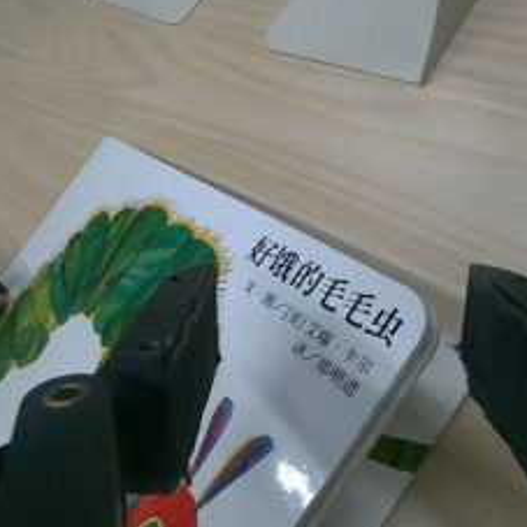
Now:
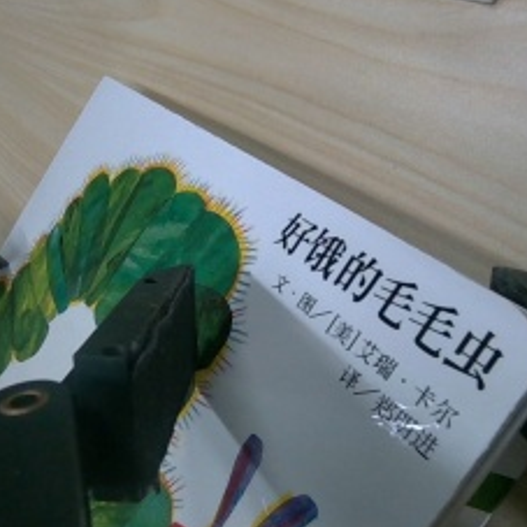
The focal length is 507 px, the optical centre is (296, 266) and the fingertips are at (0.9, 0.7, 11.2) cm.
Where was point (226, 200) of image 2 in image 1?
[208, 229]
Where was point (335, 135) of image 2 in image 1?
[306, 177]
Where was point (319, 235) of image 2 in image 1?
[279, 251]
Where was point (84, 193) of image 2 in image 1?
[86, 229]
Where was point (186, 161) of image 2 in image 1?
[177, 201]
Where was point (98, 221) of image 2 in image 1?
[98, 250]
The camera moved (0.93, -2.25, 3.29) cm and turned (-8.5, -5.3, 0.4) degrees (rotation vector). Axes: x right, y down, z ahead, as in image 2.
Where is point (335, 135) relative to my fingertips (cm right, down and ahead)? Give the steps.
In image 1: (306, 177)
Lens distortion: small
Without the rotation = (306, 177) rotated by (8.5, 5.3, -0.4) degrees = (354, 96)
Disparity in y = 96 - 135 = -39 px
Pixels from centre = 96 - 266 = -170 px
Depth = (focal length * move down - pixels from centre * move ahead) / disparity = (507 * (-2.25) - (-170) * 3.29) / (-39) = (-1140.75 - (-559.3)) / (-39) = -581.45 / (-39) = 14.9 cm
Right of the camera = (x - centre x) * depth / focal length = (335 - 296) * 14.9 / 507 = 1.1 cm
Down from the camera = (y - centre y) * depth / focal length = (135 - 266) * 14.9 / 507 = -3.8 cm
From the fingertips = (right, down, depth) - fingertips = (1.1, -3.8, 14.9) - (0.9, 0.7, 11.2) = (0.2, -4.5, 3.7) cm
Between the fingers? no
